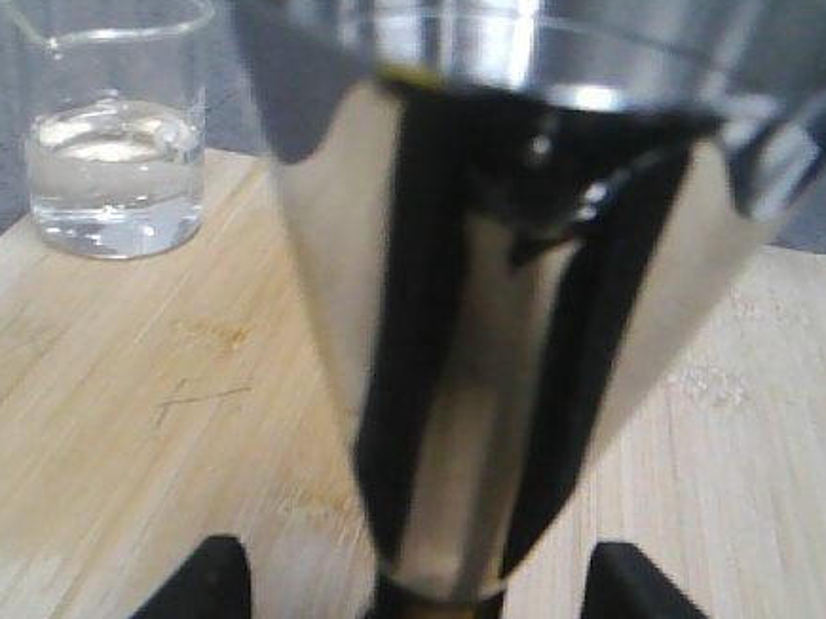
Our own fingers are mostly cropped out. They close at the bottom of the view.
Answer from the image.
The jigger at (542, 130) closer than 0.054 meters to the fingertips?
No
